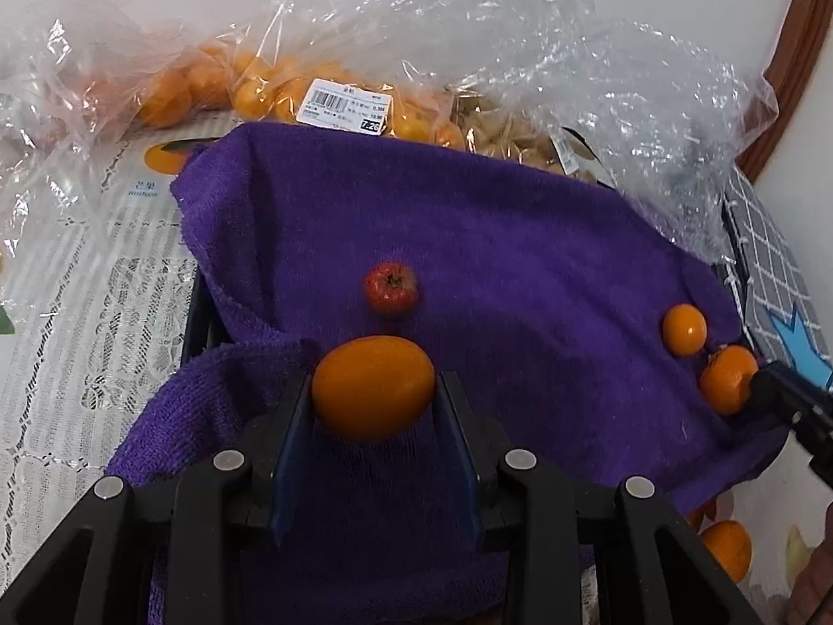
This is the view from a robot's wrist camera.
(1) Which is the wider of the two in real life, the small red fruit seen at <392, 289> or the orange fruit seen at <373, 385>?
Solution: the orange fruit
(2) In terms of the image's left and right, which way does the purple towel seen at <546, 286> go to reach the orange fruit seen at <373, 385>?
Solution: left
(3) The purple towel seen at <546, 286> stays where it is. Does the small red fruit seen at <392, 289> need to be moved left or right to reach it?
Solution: right
